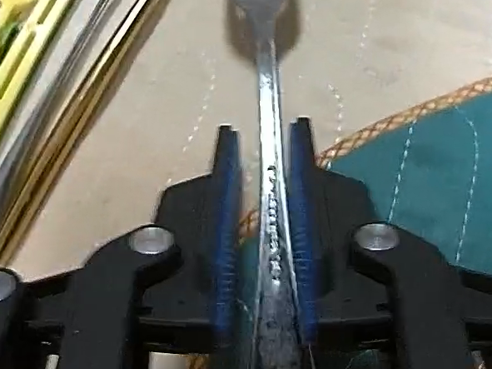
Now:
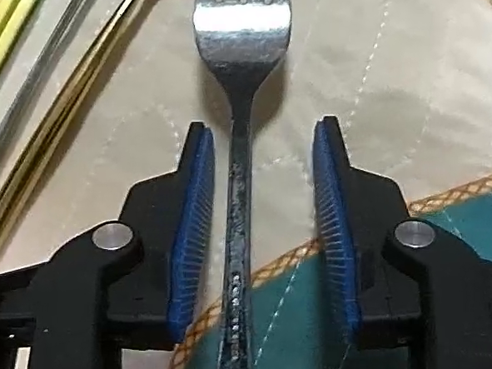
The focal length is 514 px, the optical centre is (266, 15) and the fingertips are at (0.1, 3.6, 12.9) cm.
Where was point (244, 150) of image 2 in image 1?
[271, 68]
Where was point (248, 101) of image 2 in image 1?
[271, 22]
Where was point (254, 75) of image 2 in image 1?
[275, 1]
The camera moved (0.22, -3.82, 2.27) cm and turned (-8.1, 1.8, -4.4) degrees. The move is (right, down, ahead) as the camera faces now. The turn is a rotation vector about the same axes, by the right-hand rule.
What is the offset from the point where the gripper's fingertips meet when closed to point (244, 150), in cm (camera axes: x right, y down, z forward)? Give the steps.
Same point in image 1: (271, 68)
Lens distortion: small
Corrected for the turn = (271, 68) rotated by (8.1, -1.8, 4.4) degrees = (254, -5)
Shift in y = -5 - 150 = -155 px
Pixels from centre = -5 - 15 = -20 px
Depth = (focal length * move down - pixels from centre * move ahead) / shift = (514 * (-3.82) - (-20) * 2.27) / (-155) = (-1963.48 - (-45.4)) / (-155) = -1918.08 / (-155) = 12.4 cm
Right of the camera = (x - centre x) * depth / focal length = (244 - 266) * 12.4 / 514 = -0.5 cm
Down from the camera = (y - centre y) * depth / focal length = (150 - 15) * 12.4 / 514 = 3.3 cm
From the fingertips = (right, down, depth) - fingertips = (-0.5, 3.3, 12.4) - (0.1, 3.6, 12.9) = (-0.6, -0.3, -0.5) cm
Between the fingers? yes
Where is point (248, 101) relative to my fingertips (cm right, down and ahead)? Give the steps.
Same point in image 1: (271, 22)
Lens distortion: small
Corrected for the turn = (271, 22) rotated by (8.1, -1.8, 4.4) degrees = (257, -51)
Shift in y = -51 - 101 = -152 px
Pixels from centre = -51 - 15 = -66 px
Depth = (focal length * move down - pixels from centre * move ahead) / shift = (514 * (-3.82) - (-66) * 2.27) / (-152) = (-1963.48 - (-149.82)) / (-152) = -1813.66 / (-152) = 11.9 cm
Right of the camera = (x - centre x) * depth / focal length = (248 - 266) * 11.9 / 514 = -0.4 cm
Down from the camera = (y - centre y) * depth / focal length = (101 - 15) * 11.9 / 514 = 2.0 cm
From the fingertips = (right, down, depth) - fingertips = (-0.4, 2.0, 11.9) - (0.1, 3.6, 12.9) = (-0.5, -1.6, -1.0) cm
Between the fingers? no
